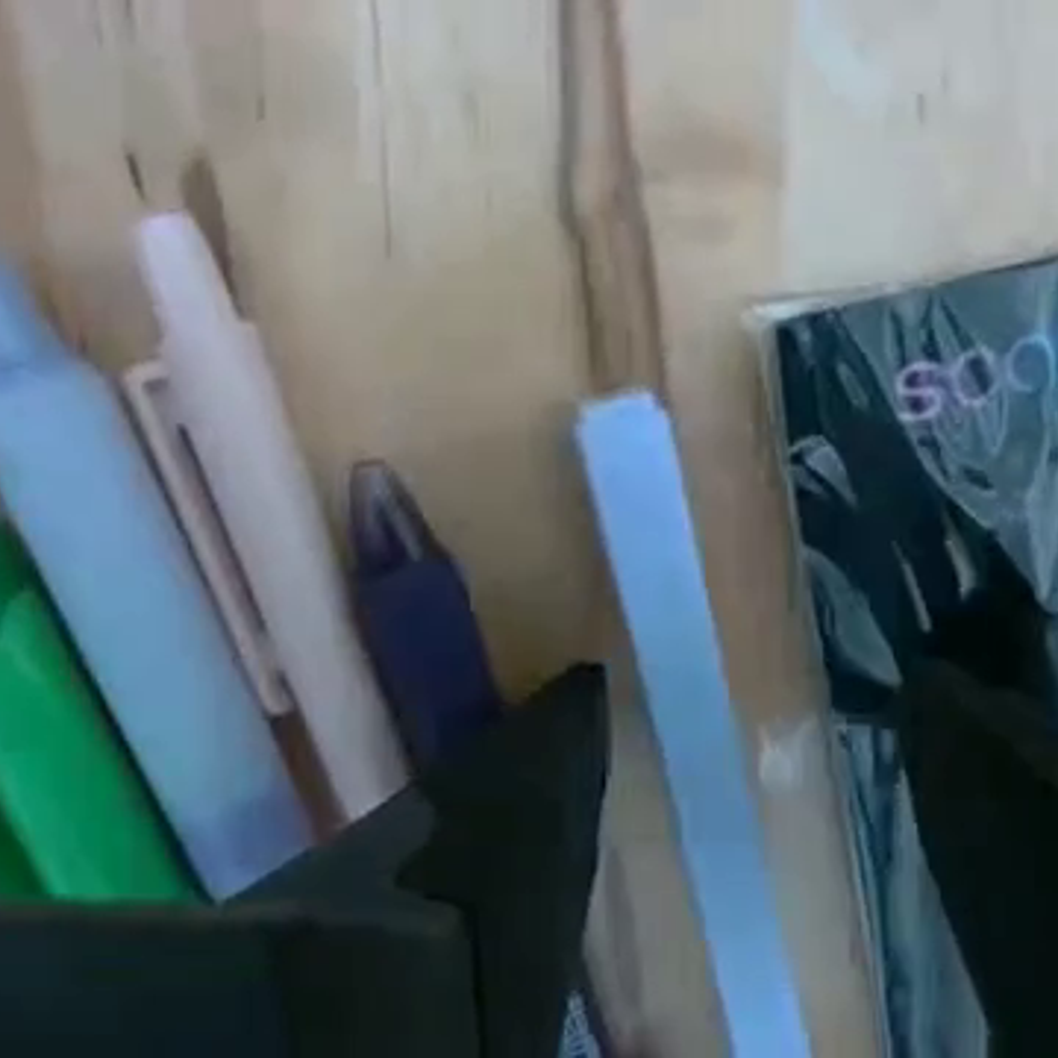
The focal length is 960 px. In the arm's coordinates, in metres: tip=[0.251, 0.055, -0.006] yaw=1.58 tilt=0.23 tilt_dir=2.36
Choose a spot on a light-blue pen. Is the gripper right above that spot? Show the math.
Light-blue pen: pixel (665, 662)
Spot straight below the gripper: (750, 690)
Gap right in the picture ≈ -0.011 m
Gap up in the picture ≈ 0.005 m
Picture right, in the arm's axes = (cos(yaw), sin(yaw)) = (cos(1.58), sin(1.58)) = (-0.009, 1.000)
Picture up, in the arm's axes = (-sin(yaw), cos(yaw)) = (-1.000, -0.009)
Move = gap right * picture right + gap up * picture up = -0.011 * (-0.009, 1.000) + 0.005 * (-1.000, -0.009) = (-0.005, -0.011) m
New position = tip + move = (0.251, 0.055) + (-0.005, -0.011) = (0.246, 0.044) m
Length of the move = sqrt((-0.005)^2 + (-0.011)^2) = 0.012 m
Lined up (within 0.02 m)? 0.012 < 0.02, so yes
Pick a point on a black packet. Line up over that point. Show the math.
Black packet: pixel (1041, 468)
Spot straight below the gripper: (750, 690)
Gap right in the picture ≈ 0.032 m
Gap up in the picture ≈ 0.025 m
Picture right, in the arm's axes = (cos(yaw), sin(yaw)) = (cos(1.58), sin(1.58)) = (-0.009, 1.000)
Picture up, in the arm's axes = (-sin(yaw), cos(yaw)) = (-1.000, -0.009)
Move = gap right * picture right + gap up * picture up = 0.032 * (-0.009, 1.000) + 0.025 * (-1.000, -0.009) = (-0.025, 0.032) m
New position = tip + move = (0.251, 0.055) + (-0.025, 0.032) = (0.226, 0.087) m
Length of the move = sqrt((-0.025)^2 + 0.032^2) = 0.041 m
Lined up already (within 0.02 m)? 0.041 >= 0.02, so no
